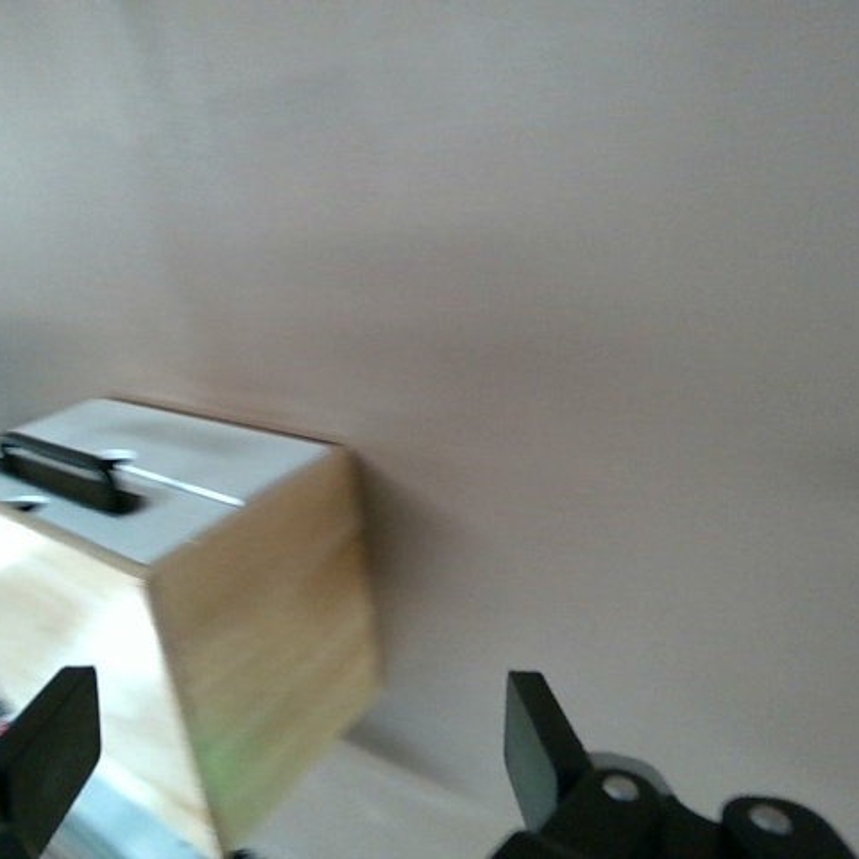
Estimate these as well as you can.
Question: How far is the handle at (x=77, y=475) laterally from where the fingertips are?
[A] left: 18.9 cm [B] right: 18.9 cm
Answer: [A] left: 18.9 cm

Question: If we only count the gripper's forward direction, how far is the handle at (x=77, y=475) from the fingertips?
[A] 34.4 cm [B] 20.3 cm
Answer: [A] 34.4 cm

